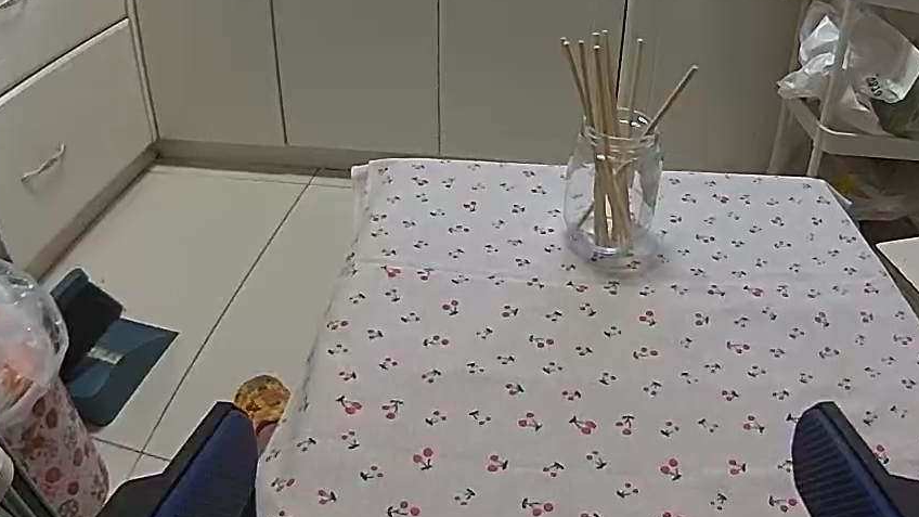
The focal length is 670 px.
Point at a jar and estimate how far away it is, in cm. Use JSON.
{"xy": [607, 198], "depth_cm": 58.7}
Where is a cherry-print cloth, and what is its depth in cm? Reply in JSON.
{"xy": [528, 463], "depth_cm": 41.6}
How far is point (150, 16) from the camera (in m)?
1.352
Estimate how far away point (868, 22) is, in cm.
101.5
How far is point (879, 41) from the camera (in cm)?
101.6
